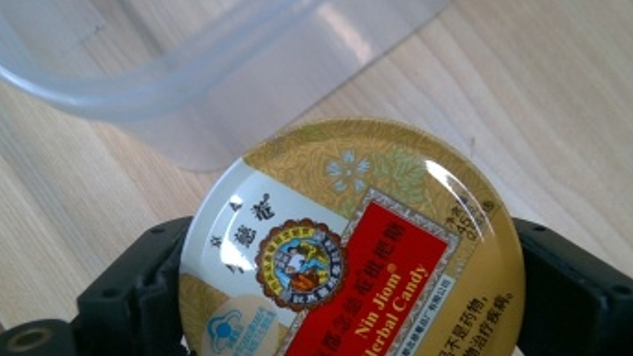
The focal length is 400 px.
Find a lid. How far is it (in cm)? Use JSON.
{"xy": [353, 288], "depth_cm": 7.3}
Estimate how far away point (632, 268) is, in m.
0.185
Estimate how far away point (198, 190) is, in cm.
18.3
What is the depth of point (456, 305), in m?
0.073
